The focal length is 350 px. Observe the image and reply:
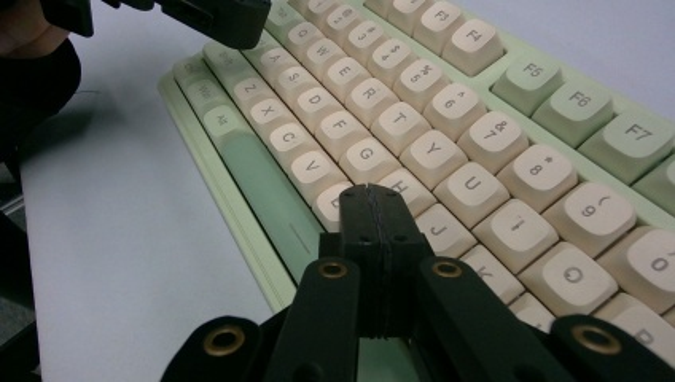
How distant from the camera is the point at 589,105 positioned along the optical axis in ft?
0.37

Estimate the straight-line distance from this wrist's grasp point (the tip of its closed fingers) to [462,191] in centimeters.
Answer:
3.3

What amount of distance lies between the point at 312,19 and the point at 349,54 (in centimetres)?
3.5

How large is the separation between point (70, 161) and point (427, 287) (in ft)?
0.74

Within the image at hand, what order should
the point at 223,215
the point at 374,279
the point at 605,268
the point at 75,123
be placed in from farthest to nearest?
the point at 75,123 → the point at 223,215 → the point at 605,268 → the point at 374,279

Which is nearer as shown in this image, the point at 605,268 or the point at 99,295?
the point at 605,268

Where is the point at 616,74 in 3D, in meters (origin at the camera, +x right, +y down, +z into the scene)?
(0.133, -0.055, 0.163)

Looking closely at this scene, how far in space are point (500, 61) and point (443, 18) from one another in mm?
31

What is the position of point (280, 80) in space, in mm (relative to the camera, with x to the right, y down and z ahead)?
(-26, -51, 160)

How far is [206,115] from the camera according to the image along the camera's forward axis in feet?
0.53

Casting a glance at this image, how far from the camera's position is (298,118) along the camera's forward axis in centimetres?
15.2

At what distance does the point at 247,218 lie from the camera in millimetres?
132

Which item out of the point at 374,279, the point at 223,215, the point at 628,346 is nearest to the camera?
the point at 628,346

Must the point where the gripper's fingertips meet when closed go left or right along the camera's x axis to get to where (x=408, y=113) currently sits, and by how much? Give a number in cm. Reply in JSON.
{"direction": "right", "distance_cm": 1.9}

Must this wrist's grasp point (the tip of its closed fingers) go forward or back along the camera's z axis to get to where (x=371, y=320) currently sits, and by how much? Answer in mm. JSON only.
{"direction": "back", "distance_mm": 38}

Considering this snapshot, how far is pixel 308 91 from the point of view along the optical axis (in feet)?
0.50

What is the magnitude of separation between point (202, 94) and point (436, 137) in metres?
0.11

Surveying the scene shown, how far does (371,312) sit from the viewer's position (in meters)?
0.07

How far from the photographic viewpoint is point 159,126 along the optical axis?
0.20 m

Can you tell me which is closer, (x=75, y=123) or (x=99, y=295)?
(x=99, y=295)

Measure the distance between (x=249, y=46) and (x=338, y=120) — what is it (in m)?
0.05

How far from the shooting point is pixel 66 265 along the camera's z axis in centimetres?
16.5

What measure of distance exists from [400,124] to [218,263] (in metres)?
0.10

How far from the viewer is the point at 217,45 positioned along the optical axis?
185 mm

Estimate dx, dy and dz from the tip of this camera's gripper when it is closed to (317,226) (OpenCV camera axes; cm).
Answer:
(-1.6, 0.6, 0.9)

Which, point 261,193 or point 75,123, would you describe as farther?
point 75,123

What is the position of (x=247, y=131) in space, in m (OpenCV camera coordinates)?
(-0.039, -0.026, 0.151)
